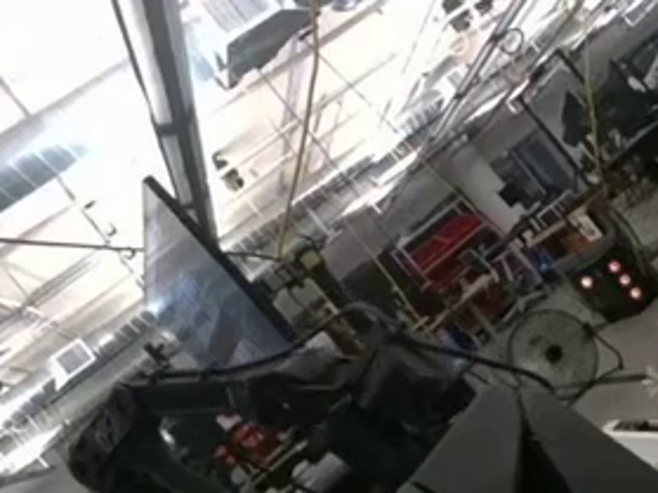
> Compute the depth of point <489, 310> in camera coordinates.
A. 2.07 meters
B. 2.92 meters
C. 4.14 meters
C
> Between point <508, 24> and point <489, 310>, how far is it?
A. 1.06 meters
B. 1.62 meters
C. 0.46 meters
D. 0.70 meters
B
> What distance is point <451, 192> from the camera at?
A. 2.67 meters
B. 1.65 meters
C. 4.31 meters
C
